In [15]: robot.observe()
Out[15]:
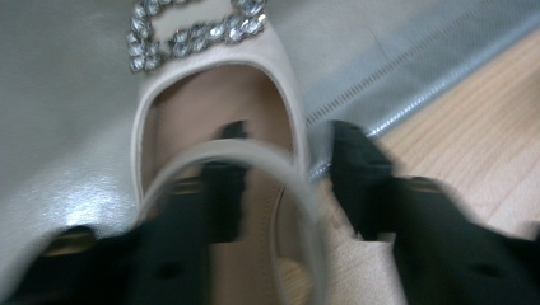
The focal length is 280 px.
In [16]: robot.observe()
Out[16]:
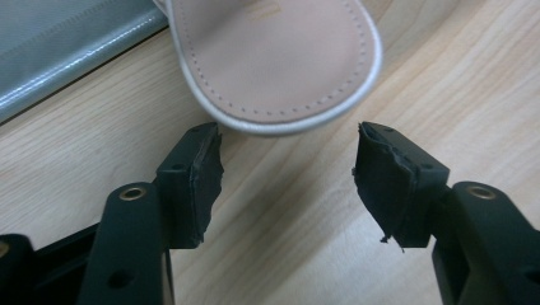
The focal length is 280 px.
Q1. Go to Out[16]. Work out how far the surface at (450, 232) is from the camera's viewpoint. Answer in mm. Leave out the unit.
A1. 68

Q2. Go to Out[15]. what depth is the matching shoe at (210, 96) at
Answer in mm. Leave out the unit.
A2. 150

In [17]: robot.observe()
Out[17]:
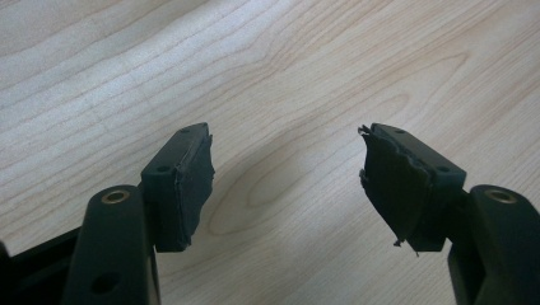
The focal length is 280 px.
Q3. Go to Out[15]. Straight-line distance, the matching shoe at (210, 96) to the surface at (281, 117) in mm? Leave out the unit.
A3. 41

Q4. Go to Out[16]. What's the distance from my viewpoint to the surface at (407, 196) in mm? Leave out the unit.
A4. 75

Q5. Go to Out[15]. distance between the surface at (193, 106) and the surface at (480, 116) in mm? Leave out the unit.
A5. 153

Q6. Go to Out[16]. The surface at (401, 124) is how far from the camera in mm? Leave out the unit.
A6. 139

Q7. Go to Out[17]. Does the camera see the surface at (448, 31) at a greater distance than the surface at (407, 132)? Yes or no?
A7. Yes.

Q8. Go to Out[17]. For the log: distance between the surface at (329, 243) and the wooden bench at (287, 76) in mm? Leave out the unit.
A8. 86

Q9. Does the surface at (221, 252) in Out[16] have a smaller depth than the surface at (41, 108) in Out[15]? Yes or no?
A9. Yes.

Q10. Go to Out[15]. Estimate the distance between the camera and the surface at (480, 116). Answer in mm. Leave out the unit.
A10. 144

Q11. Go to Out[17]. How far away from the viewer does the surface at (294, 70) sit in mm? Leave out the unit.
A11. 140

